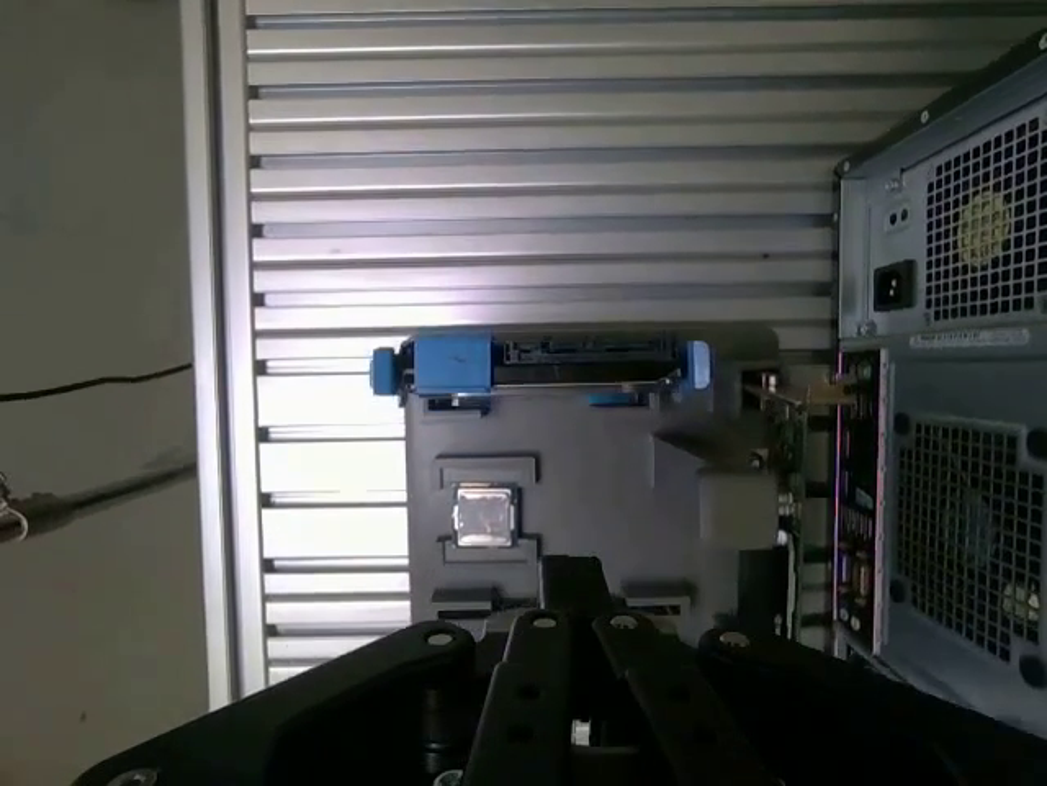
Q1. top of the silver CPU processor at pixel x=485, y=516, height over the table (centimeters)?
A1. roughly 2.0 cm

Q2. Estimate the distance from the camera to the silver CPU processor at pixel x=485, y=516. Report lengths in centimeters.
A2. roughly 36.3 cm

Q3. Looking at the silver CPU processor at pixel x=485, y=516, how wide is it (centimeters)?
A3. roughly 3.5 cm

